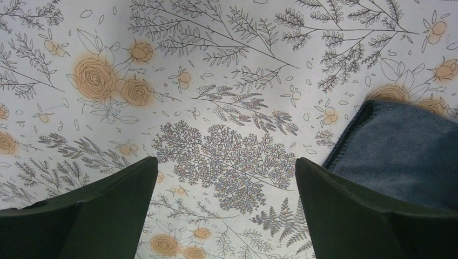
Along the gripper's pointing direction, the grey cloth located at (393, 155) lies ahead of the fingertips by 5.2 cm.
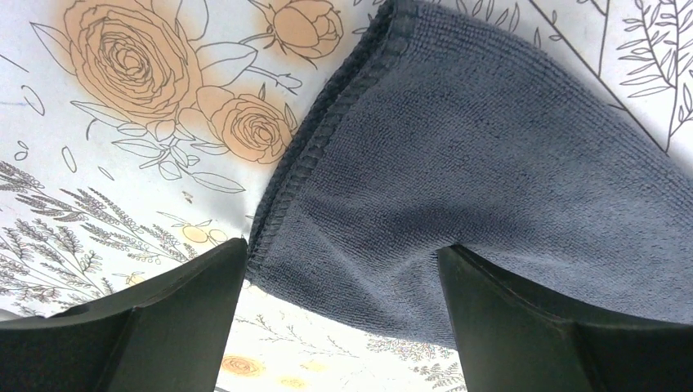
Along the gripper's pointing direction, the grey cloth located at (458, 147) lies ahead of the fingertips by 1.2 cm.
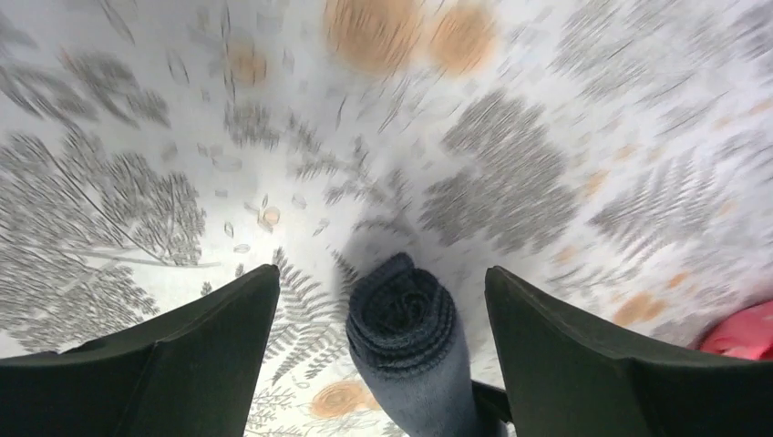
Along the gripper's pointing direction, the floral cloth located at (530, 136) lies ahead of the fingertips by 9.2 cm.
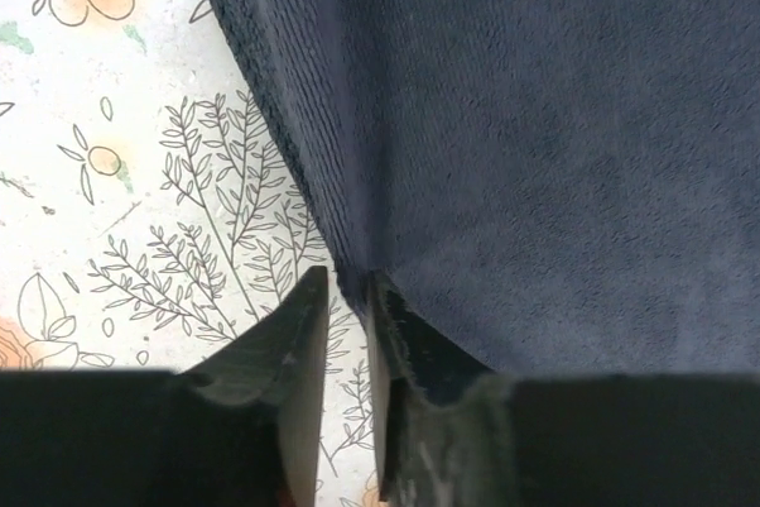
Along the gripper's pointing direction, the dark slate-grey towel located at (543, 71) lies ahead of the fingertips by 4.1 cm.
